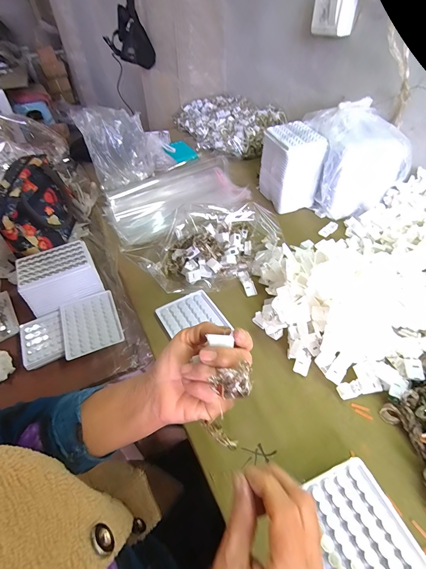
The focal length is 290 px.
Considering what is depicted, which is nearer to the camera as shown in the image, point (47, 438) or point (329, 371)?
point (47, 438)

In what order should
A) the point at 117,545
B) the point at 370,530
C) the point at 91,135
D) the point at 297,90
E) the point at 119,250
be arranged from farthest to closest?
the point at 297,90 → the point at 91,135 → the point at 119,250 → the point at 370,530 → the point at 117,545

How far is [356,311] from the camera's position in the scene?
1.369ft

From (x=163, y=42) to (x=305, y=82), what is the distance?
23.15 inches

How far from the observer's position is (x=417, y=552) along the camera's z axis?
0.267 m

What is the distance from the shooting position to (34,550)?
0.660 feet

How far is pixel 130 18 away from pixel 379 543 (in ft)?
4.876

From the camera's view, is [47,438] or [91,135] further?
[91,135]

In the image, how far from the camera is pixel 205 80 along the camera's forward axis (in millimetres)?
1072

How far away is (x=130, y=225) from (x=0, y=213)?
9.88 inches

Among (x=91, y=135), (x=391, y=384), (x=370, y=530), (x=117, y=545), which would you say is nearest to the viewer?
(x=117, y=545)

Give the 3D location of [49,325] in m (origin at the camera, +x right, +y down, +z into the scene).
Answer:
(-0.295, 0.074, 0.520)

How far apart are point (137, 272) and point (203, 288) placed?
0.128 metres

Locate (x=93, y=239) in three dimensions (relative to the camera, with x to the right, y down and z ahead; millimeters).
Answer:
(-282, -106, 680)

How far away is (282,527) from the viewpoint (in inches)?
6.98

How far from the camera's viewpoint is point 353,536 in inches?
10.88

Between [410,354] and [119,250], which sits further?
[119,250]

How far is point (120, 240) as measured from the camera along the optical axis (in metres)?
0.638

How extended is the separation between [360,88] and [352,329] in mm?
618

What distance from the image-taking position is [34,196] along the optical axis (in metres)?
0.615

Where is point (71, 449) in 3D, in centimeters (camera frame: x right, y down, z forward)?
(-14.2, 16.6, 29.0)

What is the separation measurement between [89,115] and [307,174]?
1.845ft

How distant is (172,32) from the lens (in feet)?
3.300
